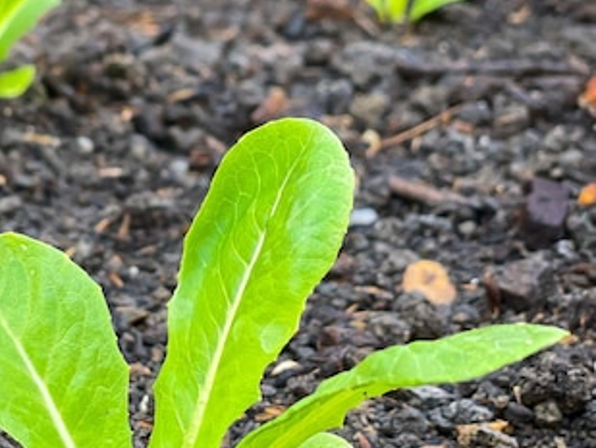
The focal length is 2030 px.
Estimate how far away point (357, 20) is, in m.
0.565
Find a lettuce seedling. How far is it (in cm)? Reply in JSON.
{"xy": [203, 369], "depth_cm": 31.3}
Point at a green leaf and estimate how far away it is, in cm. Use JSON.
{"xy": [243, 290], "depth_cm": 30.8}
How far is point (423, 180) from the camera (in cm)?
47.4
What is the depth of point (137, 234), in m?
0.451
